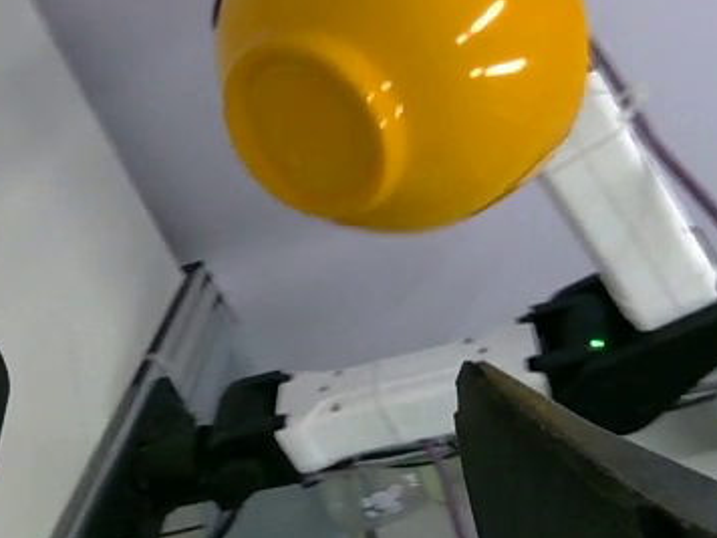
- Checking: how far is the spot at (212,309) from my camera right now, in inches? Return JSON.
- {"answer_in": 34.4}
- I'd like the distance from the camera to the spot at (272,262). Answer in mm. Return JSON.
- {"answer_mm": 880}
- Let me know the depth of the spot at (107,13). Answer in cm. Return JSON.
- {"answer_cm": 74.4}
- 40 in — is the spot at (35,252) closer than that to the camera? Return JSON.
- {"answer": true}
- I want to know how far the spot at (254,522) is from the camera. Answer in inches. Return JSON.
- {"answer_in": 32.7}
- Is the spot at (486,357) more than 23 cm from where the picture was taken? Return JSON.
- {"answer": true}
